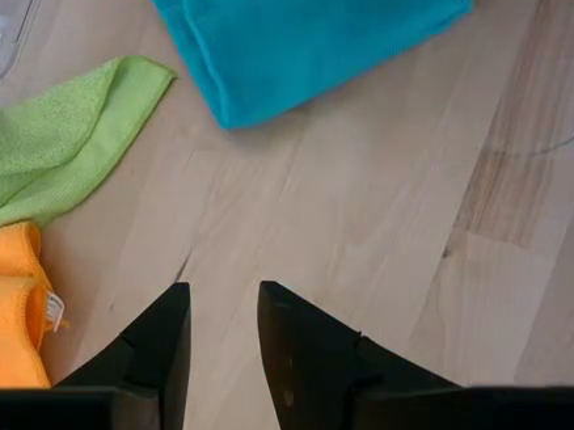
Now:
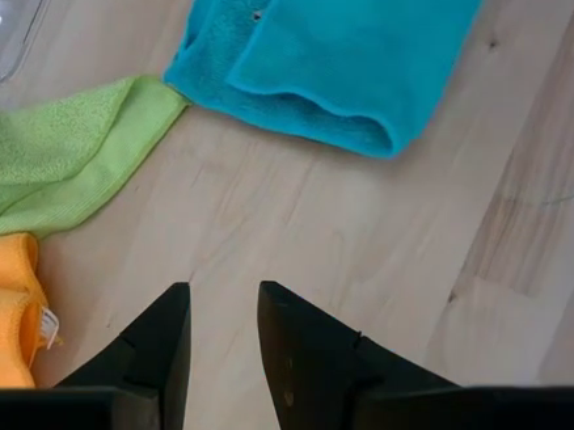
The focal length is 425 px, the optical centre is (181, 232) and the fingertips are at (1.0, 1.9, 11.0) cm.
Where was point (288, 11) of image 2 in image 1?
out of view
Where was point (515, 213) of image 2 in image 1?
[504, 165]
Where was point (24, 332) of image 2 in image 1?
[30, 316]
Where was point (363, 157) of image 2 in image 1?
[350, 122]
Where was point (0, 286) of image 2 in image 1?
[5, 274]
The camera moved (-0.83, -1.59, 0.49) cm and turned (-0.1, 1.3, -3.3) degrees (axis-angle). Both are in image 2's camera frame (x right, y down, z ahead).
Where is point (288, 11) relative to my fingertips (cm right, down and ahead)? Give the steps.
Same point in image 1: out of view, so can't triangulate
Depth ≈ 26.7 cm
Right of the camera = (x − centre x) × depth / focal length = (288 − 181) × 26.7 / 425 = 6.7 cm
Down from the camera = (y − centre y) × depth / focal length = (11 − 232) × 26.7 / 425 = -13.9 cm
From the fingertips = (right, down, depth) − fingertips = (6.7, -13.9, 26.7) − (1.0, 1.9, 11.0) = (5.7, -15.8, 15.7) cm
If I closed now, would that point be between the fingertips? no
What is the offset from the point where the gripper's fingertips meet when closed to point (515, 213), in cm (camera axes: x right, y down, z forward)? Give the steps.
Same point in image 1: (504, 165)
Lens distortion: small
Corrected for the turn = (504, 165) rotated by (0.1, -1.3, 3.3) degrees = (492, 183)
Parallax in y = 183 − 213 = -30 px
Pixels from centre = 183 − 232 = -49 px
Depth = (focal length × move down − pixels from centre × move ahead) / parallax = (425 × (-1.59) − (-49) × 0.49) / (-30) = (-675.75 − (-24.01)) / (-30) = -651.74 / (-30) = 21.7 cm
Right of the camera ≈ 17.3 cm
Down from the camera ≈ -1.0 cm
From the fingertips = (right, down, depth) − fingertips = (17.3, -1.0, 21.7) − (1.0, 1.9, 11.0) = (16.3, -2.9, 10.7) cm
If I closed now, would that point be between the fingertips? no
